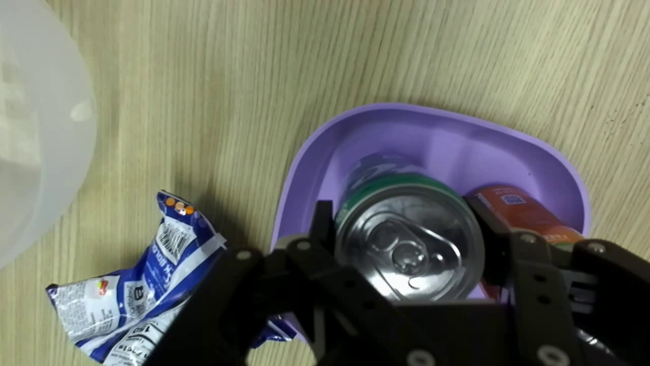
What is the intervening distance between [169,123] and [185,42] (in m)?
0.06

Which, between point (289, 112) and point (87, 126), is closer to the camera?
point (87, 126)

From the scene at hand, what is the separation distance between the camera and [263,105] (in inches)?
9.74

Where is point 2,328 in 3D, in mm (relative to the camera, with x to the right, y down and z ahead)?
(-289, 129, 332)

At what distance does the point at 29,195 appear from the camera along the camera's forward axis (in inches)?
10.26

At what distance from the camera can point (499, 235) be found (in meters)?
0.13

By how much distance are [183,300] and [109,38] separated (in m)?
0.18

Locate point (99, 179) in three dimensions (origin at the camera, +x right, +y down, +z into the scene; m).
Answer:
(-0.169, -0.003, 0.277)

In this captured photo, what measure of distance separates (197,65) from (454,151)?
177mm

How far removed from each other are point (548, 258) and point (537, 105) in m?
0.15

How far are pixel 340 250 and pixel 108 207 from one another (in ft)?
0.72

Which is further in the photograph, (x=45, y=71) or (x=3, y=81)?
(x=3, y=81)

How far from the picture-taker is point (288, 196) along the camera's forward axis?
0.24 meters

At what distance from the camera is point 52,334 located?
1.072ft

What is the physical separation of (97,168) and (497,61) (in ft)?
0.93

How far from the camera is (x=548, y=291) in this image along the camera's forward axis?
0.09 metres

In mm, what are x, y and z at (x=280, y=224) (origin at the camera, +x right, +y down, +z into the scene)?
(-31, 27, 240)

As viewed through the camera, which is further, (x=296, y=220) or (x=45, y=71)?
(x=296, y=220)

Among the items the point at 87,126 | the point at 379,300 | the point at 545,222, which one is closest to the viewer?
the point at 379,300

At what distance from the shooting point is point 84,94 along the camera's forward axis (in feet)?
0.71

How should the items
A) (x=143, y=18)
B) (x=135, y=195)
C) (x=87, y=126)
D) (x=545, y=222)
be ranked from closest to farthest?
(x=545, y=222)
(x=87, y=126)
(x=143, y=18)
(x=135, y=195)

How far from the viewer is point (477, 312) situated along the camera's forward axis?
9.5cm

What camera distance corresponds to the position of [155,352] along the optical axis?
0.269 ft
